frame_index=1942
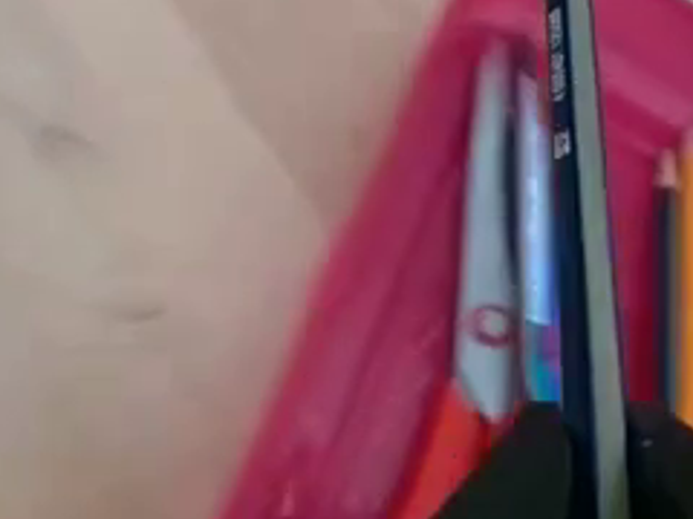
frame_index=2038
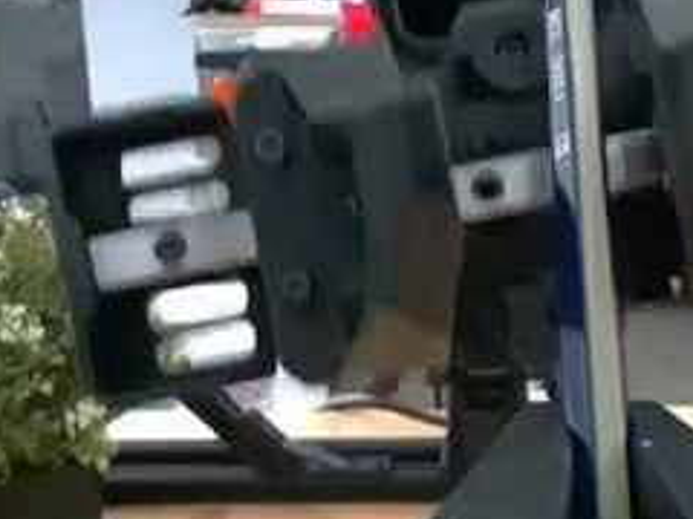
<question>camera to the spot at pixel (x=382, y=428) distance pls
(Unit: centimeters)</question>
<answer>75.9cm.</answer>
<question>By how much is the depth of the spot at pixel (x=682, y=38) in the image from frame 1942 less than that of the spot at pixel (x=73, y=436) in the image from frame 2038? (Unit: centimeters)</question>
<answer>28.1cm.</answer>
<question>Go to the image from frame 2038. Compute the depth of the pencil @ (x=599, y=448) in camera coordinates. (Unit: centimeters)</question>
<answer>9.1cm.</answer>
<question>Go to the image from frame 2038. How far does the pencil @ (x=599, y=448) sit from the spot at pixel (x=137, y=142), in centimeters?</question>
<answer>13.0cm.</answer>
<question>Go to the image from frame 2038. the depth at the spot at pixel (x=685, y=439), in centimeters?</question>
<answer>8.9cm.</answer>
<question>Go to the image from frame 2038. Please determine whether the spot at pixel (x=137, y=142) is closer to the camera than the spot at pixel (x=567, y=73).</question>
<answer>No.</answer>
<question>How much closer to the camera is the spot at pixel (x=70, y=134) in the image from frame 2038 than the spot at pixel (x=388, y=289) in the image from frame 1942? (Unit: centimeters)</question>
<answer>5.2cm.</answer>
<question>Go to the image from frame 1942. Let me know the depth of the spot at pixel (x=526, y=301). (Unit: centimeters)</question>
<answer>23.7cm.</answer>
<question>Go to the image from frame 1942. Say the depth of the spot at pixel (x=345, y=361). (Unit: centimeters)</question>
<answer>23.6cm.</answer>
